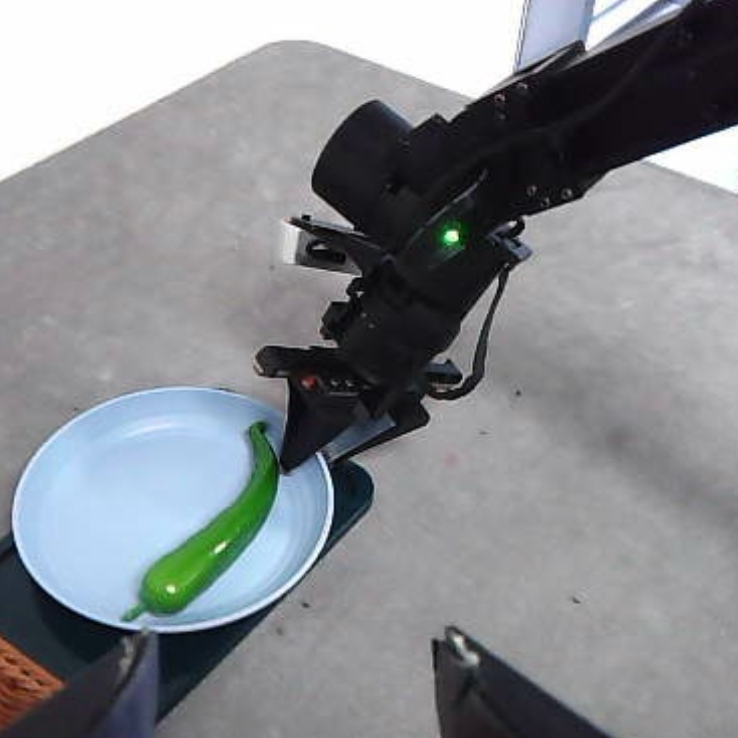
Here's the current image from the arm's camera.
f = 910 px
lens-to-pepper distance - 0.558m
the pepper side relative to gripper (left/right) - Left
